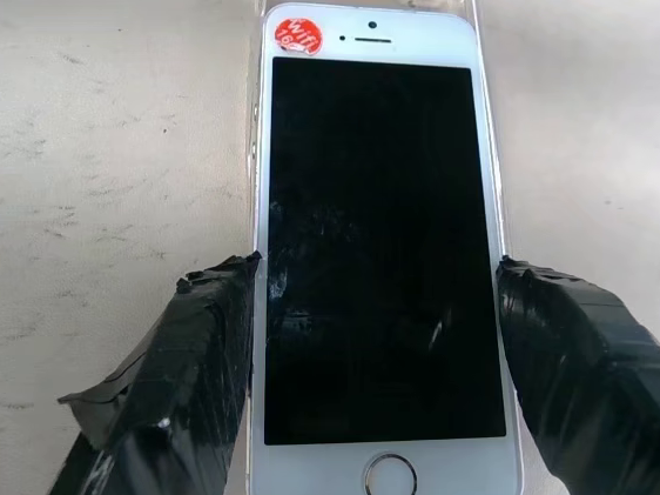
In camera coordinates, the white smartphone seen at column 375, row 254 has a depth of 0.101 metres.
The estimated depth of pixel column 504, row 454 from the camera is 0.093 metres.
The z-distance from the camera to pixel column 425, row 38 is 0.121 metres.
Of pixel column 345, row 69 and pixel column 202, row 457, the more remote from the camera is pixel column 345, row 69.
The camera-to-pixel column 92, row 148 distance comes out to 0.106 metres.
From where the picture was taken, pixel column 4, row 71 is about 0.107 metres away.
